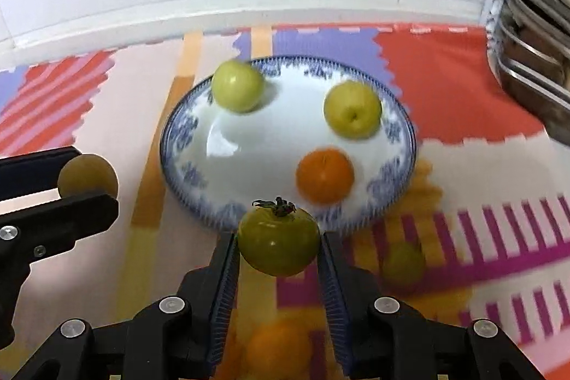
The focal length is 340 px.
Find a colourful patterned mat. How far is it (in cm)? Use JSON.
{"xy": [519, 268], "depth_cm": 19.6}
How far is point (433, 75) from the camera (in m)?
0.35
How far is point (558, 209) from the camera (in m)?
0.23
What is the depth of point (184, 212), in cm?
24.8
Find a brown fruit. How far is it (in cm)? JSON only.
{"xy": [88, 173], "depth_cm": 12.3}
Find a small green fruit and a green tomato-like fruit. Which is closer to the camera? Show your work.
Small green fruit: pixel (405, 262), depth ~ 19.1 cm
Green tomato-like fruit: pixel (279, 238), depth ~ 11.0 cm
Comparison: 11.0 < 19.1
Answer: green tomato-like fruit
